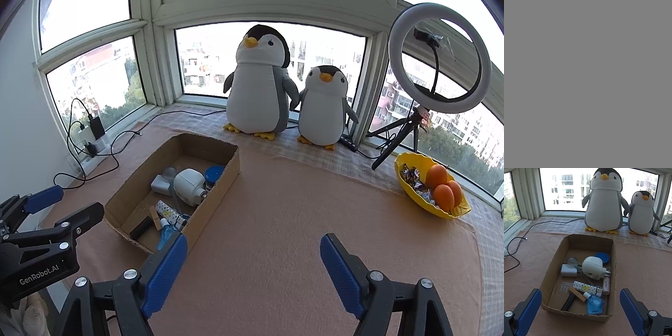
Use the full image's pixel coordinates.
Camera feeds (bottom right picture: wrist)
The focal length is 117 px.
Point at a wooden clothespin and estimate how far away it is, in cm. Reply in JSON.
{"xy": [577, 294], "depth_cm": 28.9}
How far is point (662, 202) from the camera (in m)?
0.420
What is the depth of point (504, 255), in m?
0.412
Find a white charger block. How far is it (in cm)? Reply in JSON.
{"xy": [568, 270], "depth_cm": 33.6}
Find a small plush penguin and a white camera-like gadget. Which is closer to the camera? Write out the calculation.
Small plush penguin: at (641, 213), depth ≈ 44.1 cm
White camera-like gadget: at (593, 267), depth ≈ 30.6 cm
Compare the depths: 30.6 < 44.1
Closer to the camera: white camera-like gadget
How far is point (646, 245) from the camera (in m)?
0.455
